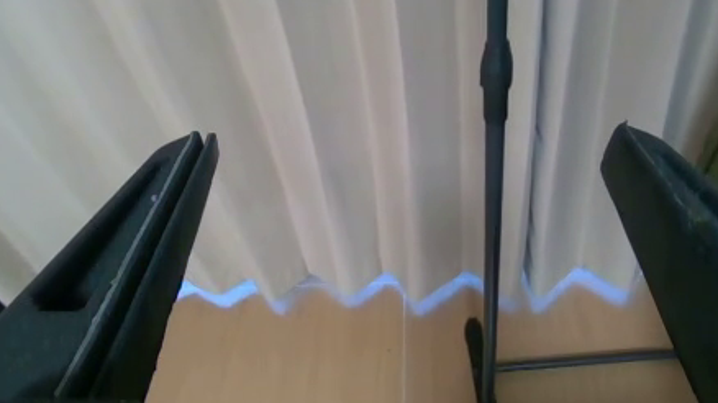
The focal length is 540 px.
**Question:** What's the camera's distance to the spot at <459, 163>?
**Answer:** Roughly 1063 mm

**Question:** Tell me the distance between the camera and the spot at <225, 177>.
**Answer:** Roughly 1058 mm

**Question:** Determine whether the spot at <28, 79> is located at a distance greater than 400 mm from the camera. Yes or no?
**Answer:** Yes

**Question:** How far does the camera sit from the spot at <423, 25>?
**Answer:** Roughly 809 mm

